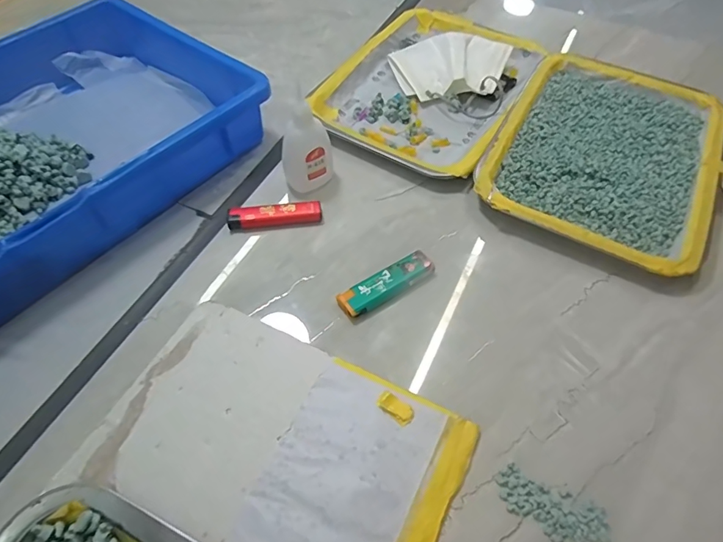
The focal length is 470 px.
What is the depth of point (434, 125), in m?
0.485
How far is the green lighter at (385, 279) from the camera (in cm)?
36.4
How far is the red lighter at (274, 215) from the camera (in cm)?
40.3
